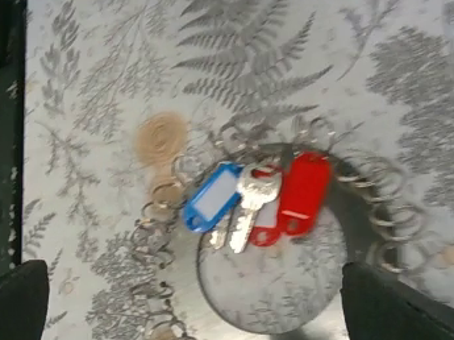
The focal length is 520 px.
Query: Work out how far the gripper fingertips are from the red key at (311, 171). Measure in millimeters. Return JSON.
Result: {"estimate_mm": 161}
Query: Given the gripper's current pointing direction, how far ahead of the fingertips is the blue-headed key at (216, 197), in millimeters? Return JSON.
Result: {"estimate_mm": 123}
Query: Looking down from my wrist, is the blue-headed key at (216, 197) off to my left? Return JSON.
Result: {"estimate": false}
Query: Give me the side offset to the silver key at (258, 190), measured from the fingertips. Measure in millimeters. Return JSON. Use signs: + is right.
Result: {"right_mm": 37}
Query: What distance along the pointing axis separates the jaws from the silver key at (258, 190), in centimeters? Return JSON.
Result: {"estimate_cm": 12.3}
